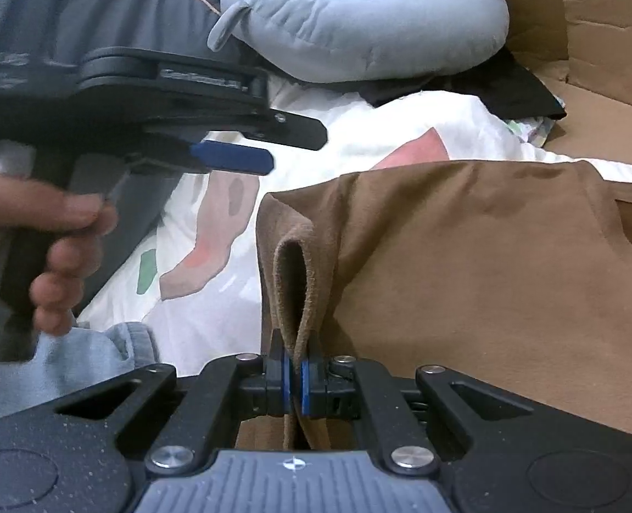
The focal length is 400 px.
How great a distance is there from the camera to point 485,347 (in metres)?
0.215

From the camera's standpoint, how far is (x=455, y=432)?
0.215 ft

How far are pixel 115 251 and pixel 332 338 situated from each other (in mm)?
276

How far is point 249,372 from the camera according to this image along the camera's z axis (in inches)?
3.77

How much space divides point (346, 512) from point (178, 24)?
0.421 meters

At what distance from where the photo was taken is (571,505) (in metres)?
0.040

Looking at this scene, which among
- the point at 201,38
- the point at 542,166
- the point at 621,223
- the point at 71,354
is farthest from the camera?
the point at 201,38

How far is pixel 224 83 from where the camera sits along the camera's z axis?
0.158 meters

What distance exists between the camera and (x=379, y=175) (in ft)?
0.910

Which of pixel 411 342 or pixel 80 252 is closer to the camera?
pixel 80 252

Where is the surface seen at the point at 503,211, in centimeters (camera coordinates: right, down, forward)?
(12.7, -2.9, 25.4)

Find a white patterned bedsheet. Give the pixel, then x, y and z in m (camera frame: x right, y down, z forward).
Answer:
(356, 134), at (0.032, -0.095, 0.307)

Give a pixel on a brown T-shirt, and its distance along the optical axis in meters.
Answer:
[493,265], 0.240 meters

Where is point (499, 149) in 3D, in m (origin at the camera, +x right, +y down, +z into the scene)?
(0.138, -0.078, 0.275)

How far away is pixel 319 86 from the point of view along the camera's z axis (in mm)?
384

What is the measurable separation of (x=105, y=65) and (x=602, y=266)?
0.931ft

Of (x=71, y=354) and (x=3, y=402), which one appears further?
(x=71, y=354)

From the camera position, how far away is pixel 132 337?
30.1 cm

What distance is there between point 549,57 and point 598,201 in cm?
26.4
